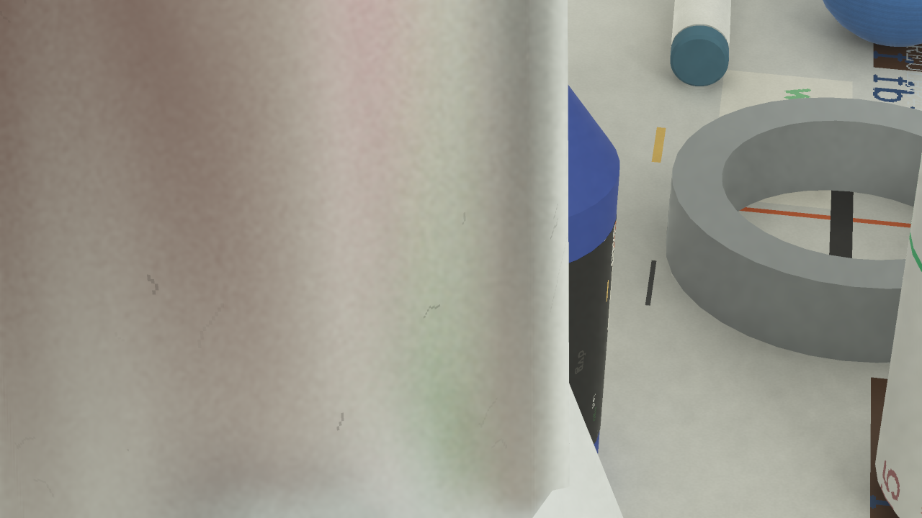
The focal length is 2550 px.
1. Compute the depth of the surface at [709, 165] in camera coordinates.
approx. 72.8 cm
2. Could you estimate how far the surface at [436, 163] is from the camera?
approx. 28.5 cm
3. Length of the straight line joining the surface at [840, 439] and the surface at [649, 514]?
approx. 6.1 cm
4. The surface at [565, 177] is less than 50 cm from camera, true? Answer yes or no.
yes
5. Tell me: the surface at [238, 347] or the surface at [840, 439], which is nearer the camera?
the surface at [238, 347]
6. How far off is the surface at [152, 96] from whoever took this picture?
approx. 27.2 cm
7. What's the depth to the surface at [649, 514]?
approx. 63.2 cm
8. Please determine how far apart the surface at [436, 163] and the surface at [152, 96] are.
approx. 3.4 cm
